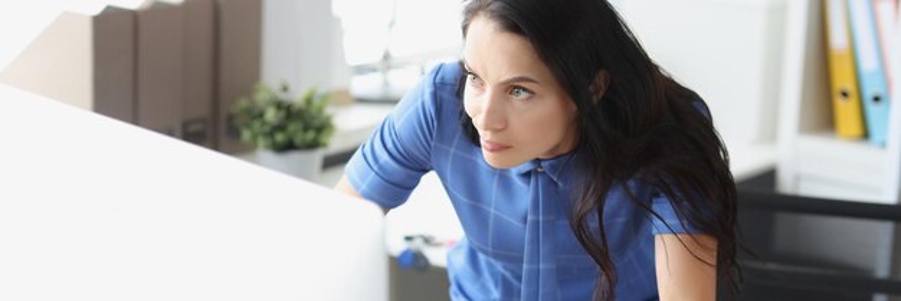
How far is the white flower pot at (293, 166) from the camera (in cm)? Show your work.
Endpoints: (255, 161), (322, 161)
Actual size ≈ 13.4 cm
Size in pixels = 322 - 255 = 67 px
Focal length ≈ 1250 px
Depth = focal length · actual size / size in pixels = 1250 · 13.4 / 67 = 250.0 cm
